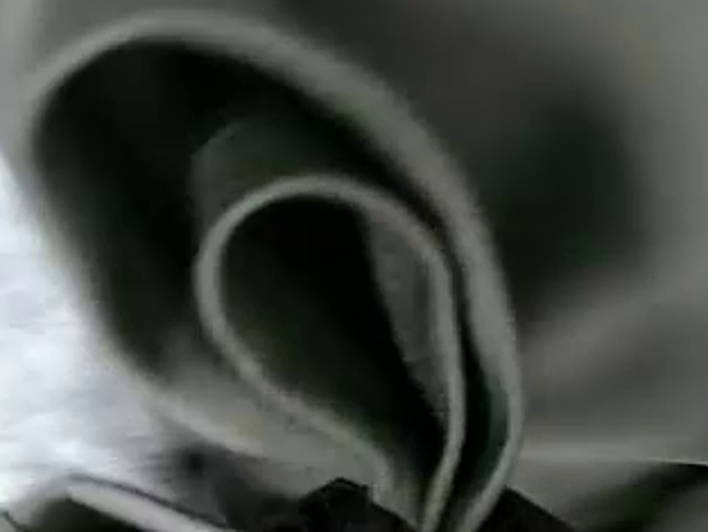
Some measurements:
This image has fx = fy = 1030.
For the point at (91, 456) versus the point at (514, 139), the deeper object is the point at (91, 456).
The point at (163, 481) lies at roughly 17.8 cm from the camera.
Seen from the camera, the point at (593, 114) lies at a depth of 14.4 cm.
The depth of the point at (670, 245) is 14.9 cm.
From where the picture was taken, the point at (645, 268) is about 15.0 cm away.
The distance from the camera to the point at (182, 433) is 17.4 cm.
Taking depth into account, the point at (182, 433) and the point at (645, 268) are 8.1 cm apart.
